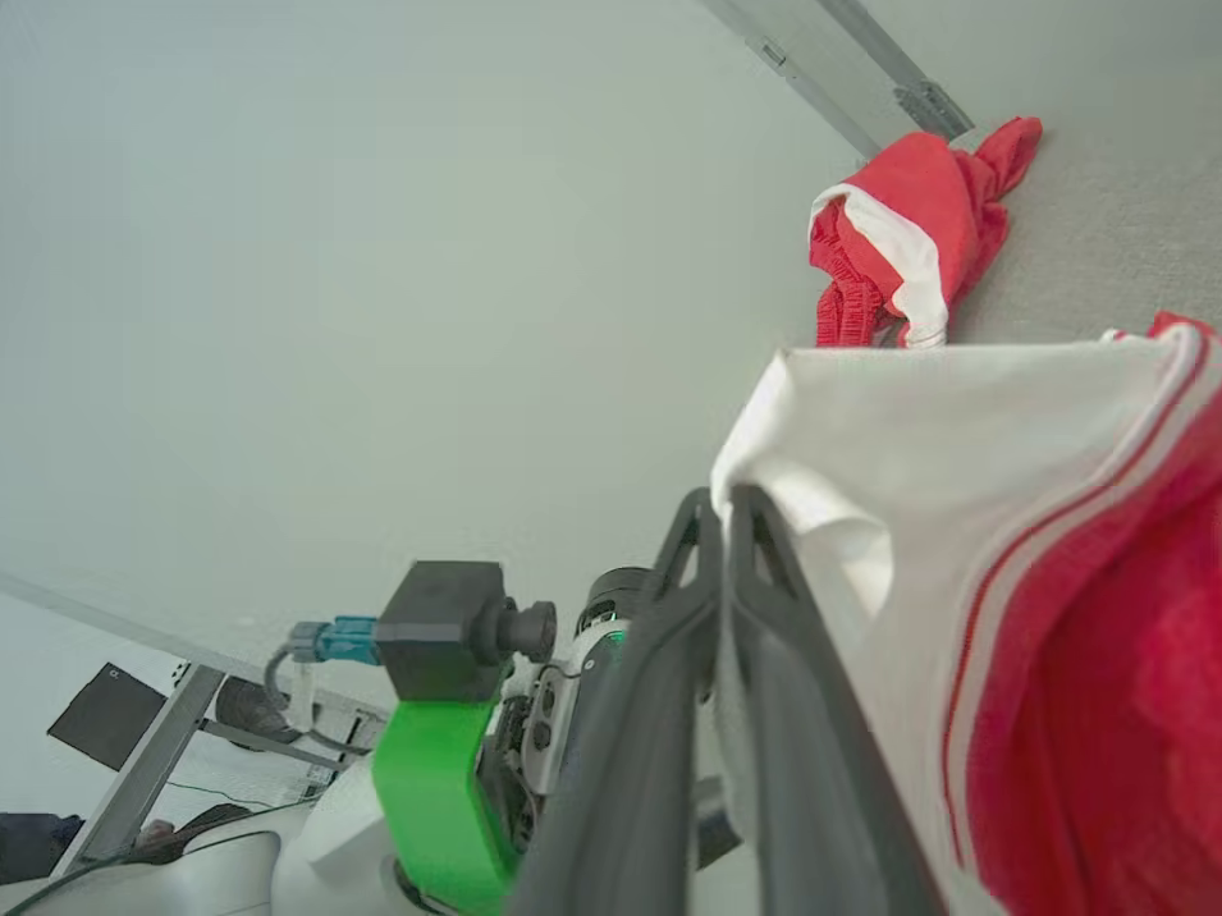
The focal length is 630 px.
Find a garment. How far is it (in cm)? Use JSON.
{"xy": [905, 227], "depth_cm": 41.8}
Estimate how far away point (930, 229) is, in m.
0.397
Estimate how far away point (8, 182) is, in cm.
48.7
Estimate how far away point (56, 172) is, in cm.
49.3
